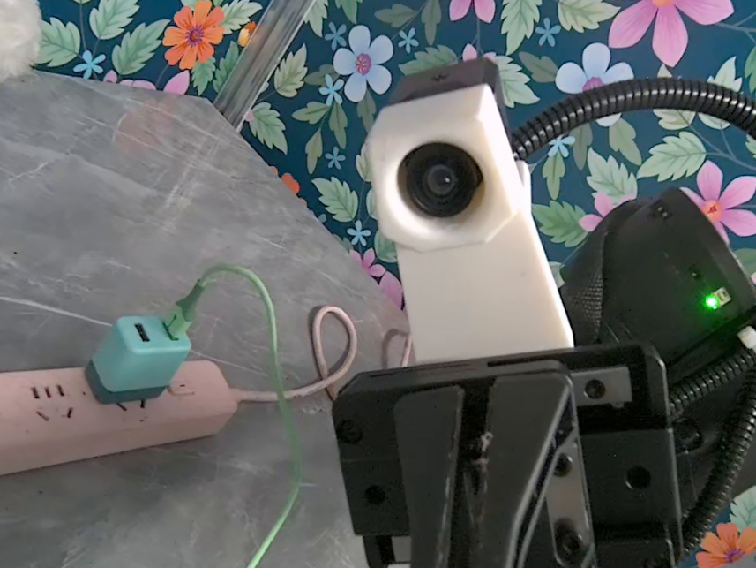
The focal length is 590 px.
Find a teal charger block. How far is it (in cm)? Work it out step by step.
Location: (130, 371)
Endpoints: (103, 341), (167, 385)
Size in pixels = √((167 - 103)² + (385 - 341)²) = 78 px
Real size ≈ 4.2 cm
Distance from the camera = focal length · real size / size in pixels = 590 · 4.2 / 78 = 31.8 cm
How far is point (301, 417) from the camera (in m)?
0.496
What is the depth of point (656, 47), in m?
0.667
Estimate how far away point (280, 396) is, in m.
0.488
